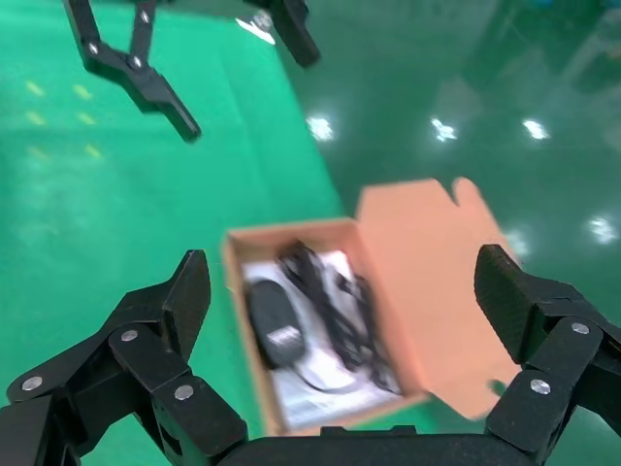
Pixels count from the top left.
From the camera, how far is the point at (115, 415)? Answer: Along the camera's viewing axis, the point at (115, 415) is 10.0 cm out.
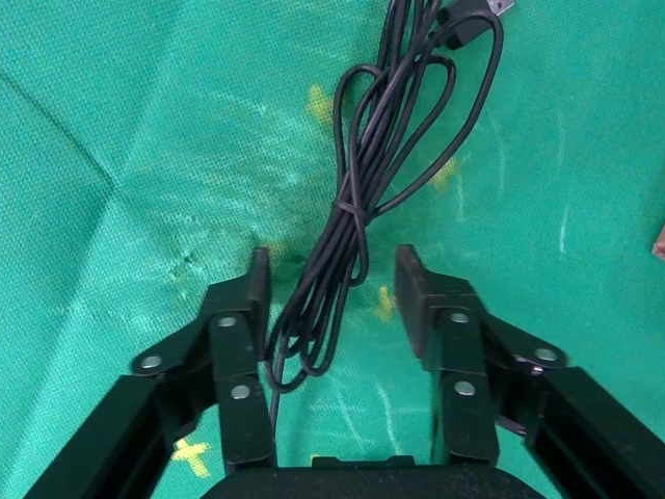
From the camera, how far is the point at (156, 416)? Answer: Along the camera's viewing axis, the point at (156, 416) is 9.4 cm out.
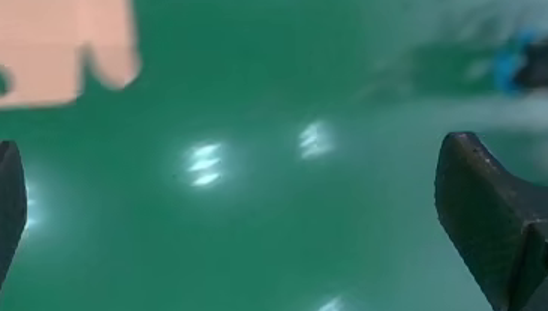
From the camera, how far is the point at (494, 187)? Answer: Along the camera's viewing axis, the point at (494, 187) is 13.0 cm out.
